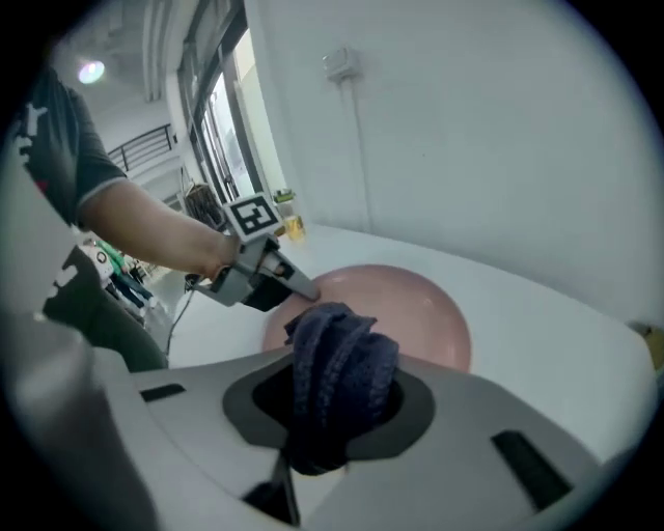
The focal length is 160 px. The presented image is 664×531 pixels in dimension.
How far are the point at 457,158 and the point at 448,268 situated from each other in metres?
0.246

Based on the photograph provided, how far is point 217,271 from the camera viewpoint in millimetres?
183

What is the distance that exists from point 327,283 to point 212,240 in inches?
7.43

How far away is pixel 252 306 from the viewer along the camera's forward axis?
0.232 m

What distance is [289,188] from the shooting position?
2.030ft

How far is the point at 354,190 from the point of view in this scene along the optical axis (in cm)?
47.6

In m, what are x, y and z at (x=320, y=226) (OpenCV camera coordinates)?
(-0.060, -0.154, 0.617)

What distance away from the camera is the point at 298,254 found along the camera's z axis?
1.512 ft

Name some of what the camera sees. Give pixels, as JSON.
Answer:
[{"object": "plate", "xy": [399, 311]}, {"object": "cloth", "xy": [337, 379]}]

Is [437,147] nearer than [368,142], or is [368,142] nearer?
[437,147]

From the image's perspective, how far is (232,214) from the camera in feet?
0.570

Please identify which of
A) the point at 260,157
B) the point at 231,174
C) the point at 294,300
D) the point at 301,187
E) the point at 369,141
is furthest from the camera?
the point at 231,174

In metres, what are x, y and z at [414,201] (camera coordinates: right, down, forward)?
(0.214, -0.170, 0.378)

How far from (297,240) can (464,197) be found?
1.692 feet

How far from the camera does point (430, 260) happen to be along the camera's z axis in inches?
12.48

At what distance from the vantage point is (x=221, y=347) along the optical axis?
228mm

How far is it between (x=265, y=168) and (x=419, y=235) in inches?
56.36

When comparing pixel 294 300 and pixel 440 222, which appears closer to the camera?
pixel 294 300
